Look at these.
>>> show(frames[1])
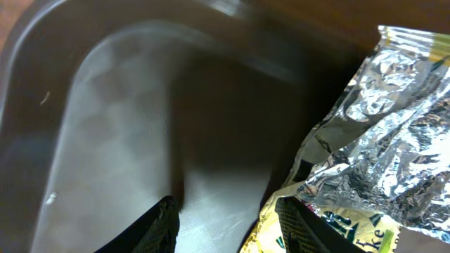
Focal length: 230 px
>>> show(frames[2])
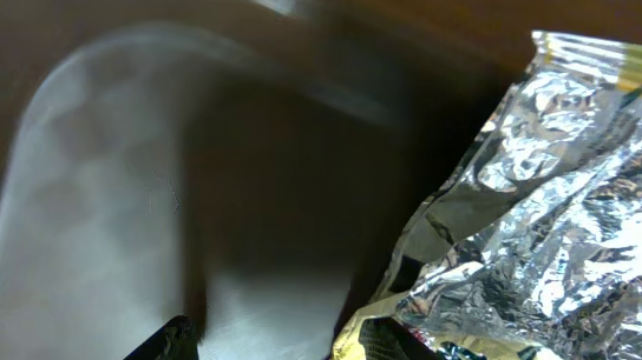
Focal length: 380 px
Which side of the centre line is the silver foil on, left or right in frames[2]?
right
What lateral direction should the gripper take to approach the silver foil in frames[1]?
right
